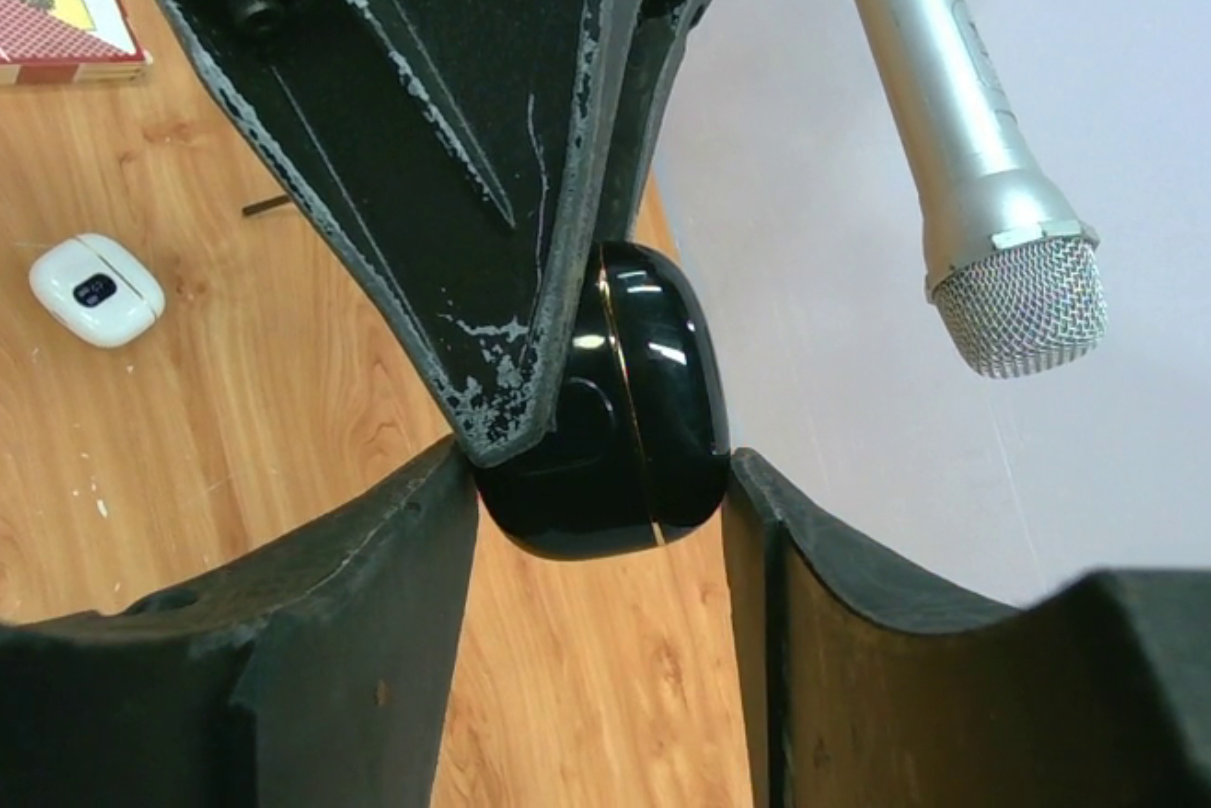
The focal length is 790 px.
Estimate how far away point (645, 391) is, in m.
0.13
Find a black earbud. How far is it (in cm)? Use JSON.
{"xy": [606, 494], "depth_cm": 13.0}
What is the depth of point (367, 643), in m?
0.09
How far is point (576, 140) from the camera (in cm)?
10.9
